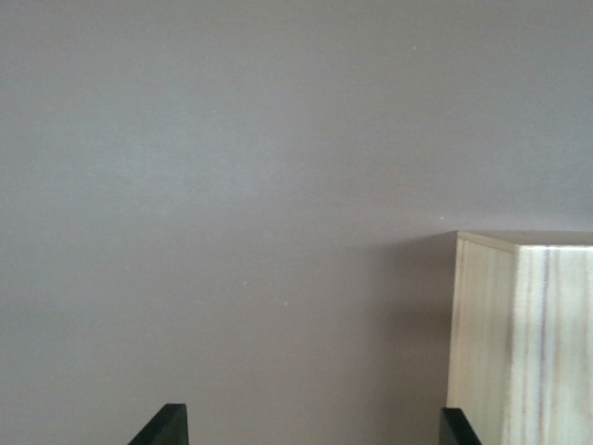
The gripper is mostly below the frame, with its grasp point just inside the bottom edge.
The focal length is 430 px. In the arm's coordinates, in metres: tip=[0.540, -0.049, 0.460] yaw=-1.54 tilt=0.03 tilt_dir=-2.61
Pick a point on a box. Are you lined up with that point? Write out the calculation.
Box: at (582, 365)
Where the gripper would land: (329, 276)
Gap right in the image ≈ 0.260 m
Gap up in the image ≈ -0.070 m
Image right, in the arm's axes = (cos(yaw), sin(yaw)) = (cos(-1.54), sin(-1.54)) = (0.031, -1.000)
Image up, in the arm's axes = (-sin(yaw), cos(yaw)) = (1.000, 0.031)
Move = gap right × image right + gap up × image up = 0.260 × (0.031, -1.000) + (-0.070) × (1.000, 0.031) = (-0.062, -0.262) m
Target = tip + move = (0.540, -0.049) + (-0.062, -0.262) = (0.478, -0.311) m
Length of the move = √((-0.062)² + (-0.262)²) = 0.269 m
Lined up (within 0.02 m)? 0.269 ≥ 0.02, so no
